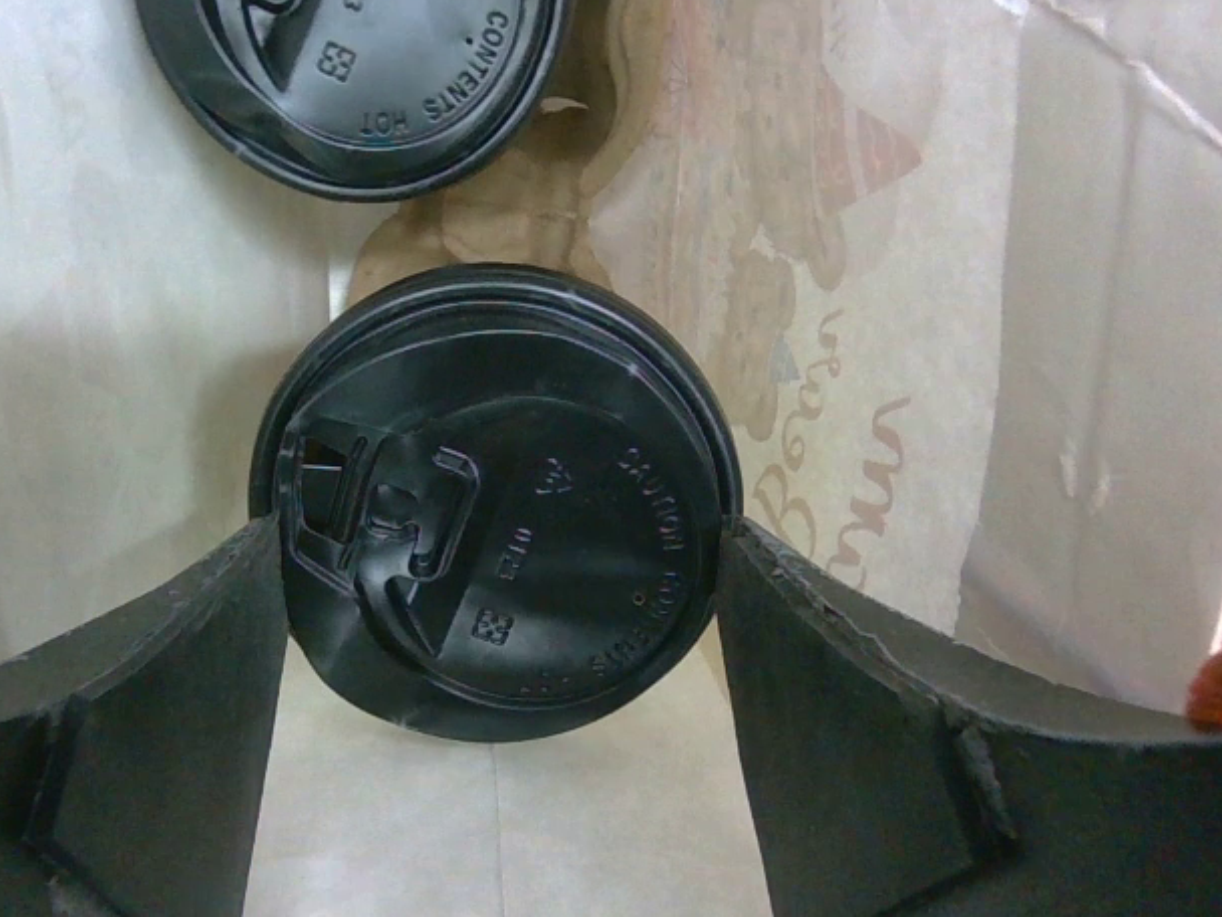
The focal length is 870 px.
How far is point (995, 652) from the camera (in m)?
0.165
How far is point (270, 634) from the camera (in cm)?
12.7
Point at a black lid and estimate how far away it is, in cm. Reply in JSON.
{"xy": [497, 463], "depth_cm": 14.3}
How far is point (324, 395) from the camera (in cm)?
13.8
